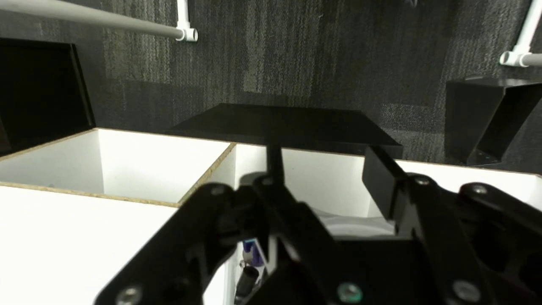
1. which is nearer, pixel (175, 43) or pixel (76, 219)
Pixel (76, 219) is nearer.
2. How far does pixel (111, 142) lie from the point of view of this shot?
Depth: 603 mm.
3. Please report the distance between the lens and pixel (328, 144).
Maybe 620 mm.
4. Note to self: check how much farther pixel (349, 14) is from the camera than pixel (15, 234).
by 627 mm
5. Camera-to-pixel (492, 47) range?
About 968 mm.
6. Distance, pixel (175, 43) to pixel (349, 14)?
Close to 599 mm.
7. How distant is pixel (492, 47) from pixel (15, 234)?
I get 1235 mm.
8. How far apart, point to point, are pixel (111, 142) and pixel (328, 144)?
Straight line: 423 mm.
